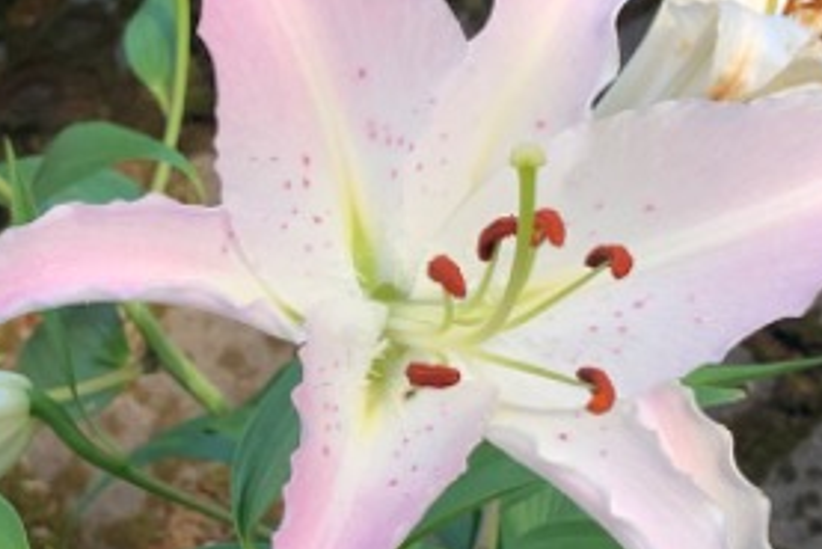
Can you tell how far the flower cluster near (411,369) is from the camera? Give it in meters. ~0.535 meters
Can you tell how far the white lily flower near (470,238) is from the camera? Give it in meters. ~0.565 meters
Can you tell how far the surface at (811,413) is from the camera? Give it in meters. ~1.109 meters
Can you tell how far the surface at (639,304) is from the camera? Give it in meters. ~0.547 meters
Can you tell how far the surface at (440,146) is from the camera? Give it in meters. ~0.559 meters
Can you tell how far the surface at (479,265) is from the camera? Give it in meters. ~0.564 meters
